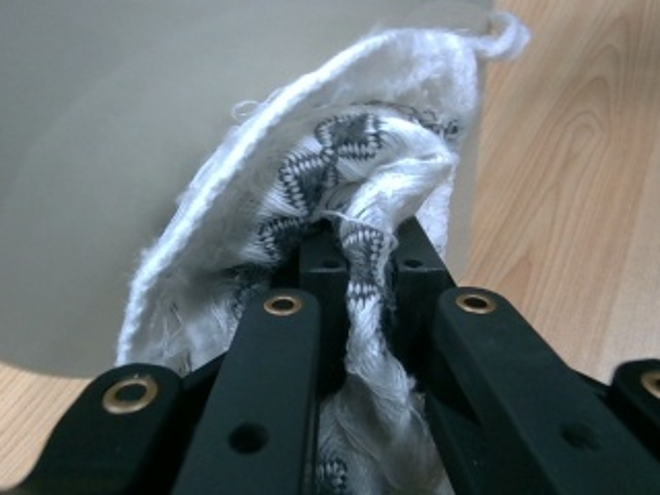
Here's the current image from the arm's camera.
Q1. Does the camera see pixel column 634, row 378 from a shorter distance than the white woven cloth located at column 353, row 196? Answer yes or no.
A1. Yes.

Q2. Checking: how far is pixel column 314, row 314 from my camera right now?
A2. 7.5 cm.

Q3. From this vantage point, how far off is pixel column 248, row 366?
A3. 6.2 cm.

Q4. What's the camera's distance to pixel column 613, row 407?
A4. 6.2 cm.

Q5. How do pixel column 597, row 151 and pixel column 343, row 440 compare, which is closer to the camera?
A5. Pixel column 343, row 440.

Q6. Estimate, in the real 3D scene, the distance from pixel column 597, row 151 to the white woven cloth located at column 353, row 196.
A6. 21.4 cm.

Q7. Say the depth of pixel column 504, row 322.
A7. 7.3 cm.

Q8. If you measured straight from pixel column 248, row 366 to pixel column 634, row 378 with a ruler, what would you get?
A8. 5.4 cm.

